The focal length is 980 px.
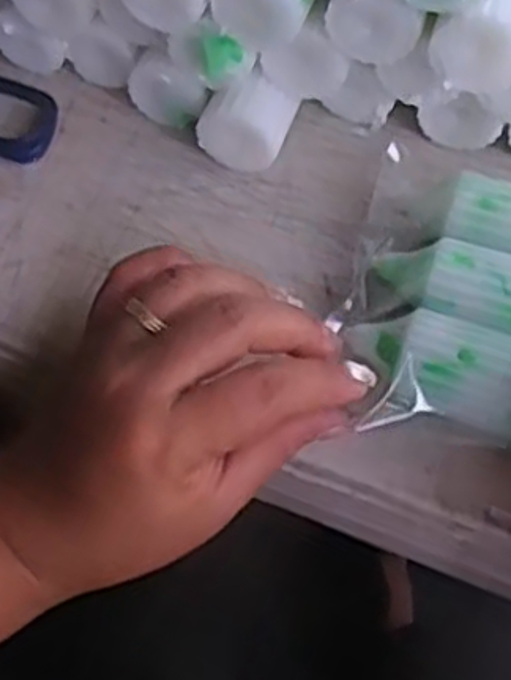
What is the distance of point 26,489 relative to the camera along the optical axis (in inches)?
12.39

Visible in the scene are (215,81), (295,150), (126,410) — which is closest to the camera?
(126,410)

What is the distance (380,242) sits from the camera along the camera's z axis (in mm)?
362

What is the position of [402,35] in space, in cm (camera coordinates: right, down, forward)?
(5.2, -10.7, 34.1)

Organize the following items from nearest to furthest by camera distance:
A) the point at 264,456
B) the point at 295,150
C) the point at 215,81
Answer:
the point at 264,456 → the point at 215,81 → the point at 295,150

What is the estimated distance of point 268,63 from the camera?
37.1 centimetres

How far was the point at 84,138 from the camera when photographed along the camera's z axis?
0.404 meters

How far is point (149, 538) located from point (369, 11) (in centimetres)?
19.3

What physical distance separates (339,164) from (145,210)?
8.3 cm

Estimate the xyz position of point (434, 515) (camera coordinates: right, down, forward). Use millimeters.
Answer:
(60, 59, 344)

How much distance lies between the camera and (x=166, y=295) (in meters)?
0.313

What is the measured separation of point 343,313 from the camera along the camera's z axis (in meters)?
0.350

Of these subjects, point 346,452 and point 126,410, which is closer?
point 126,410

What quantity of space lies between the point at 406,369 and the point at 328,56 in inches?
4.74

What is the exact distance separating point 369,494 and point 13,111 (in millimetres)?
218

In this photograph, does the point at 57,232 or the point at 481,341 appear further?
the point at 57,232

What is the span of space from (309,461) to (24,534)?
103mm

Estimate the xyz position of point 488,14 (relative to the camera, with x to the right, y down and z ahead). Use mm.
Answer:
(76, -106, 320)

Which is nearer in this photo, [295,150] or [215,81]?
[215,81]

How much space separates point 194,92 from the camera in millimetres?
381

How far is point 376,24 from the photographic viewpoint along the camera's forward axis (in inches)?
13.43

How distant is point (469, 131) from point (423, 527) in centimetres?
15.8

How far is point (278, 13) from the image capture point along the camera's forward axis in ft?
1.115
